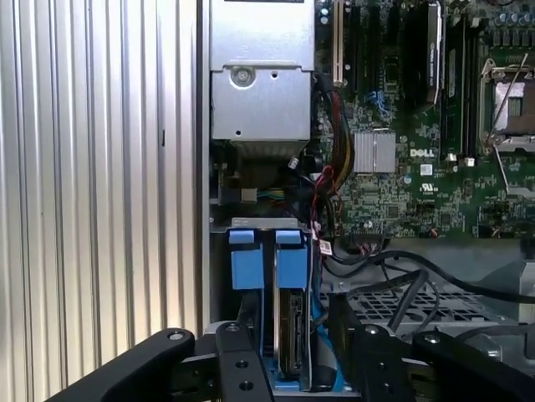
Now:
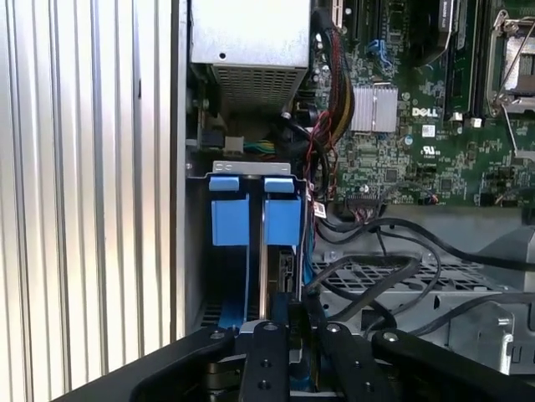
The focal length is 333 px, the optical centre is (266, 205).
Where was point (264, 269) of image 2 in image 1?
[277, 308]
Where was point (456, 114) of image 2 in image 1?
[450, 155]
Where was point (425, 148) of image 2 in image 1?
[423, 185]
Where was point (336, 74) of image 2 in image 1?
[337, 129]
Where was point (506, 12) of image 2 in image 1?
[492, 61]
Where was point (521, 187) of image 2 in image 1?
[517, 219]
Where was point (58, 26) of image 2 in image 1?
[94, 88]
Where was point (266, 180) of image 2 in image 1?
[277, 233]
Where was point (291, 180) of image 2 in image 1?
[298, 232]
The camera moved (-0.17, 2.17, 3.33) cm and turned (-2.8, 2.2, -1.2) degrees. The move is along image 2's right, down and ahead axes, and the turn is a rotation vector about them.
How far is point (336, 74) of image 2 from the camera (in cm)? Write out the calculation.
Match in image 1: (337, 129)
Lens distortion: small
With the camera's turn undone = (337, 129) rotated by (2.8, -2.2, 1.2) degrees = (326, 114)
Shift in y = 114 − 74 = 40 px
Pixels from centre = 114 − 205 = -91 px
Depth = (focal length × move down − pixels from centre × move ahead) ÷ shift = (333 × 2.17 − (-91) × 3.33) ÷ 40 = (722.61 − (-303.03)) ÷ 40 = 1025.64 ÷ 40 = 25.6 cm
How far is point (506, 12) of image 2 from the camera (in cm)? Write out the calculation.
Match in image 1: (492, 61)
Lens distortion: small
With the camera's turn undone = (492, 61) rotated by (2.8, -2.2, 1.2) degrees = (482, 50)
Shift in y = 50 − 12 = 38 px
Pixels from centre = 50 − 205 = -155 px
Depth = (focal length × move down − pixels from centre × move ahead) ÷ shift = (333 × 2.17 − (-155) × 3.33) ÷ 38 = (722.61 − (-516.15)) ÷ 38 = 1238.76 ÷ 38 = 32.6 cm
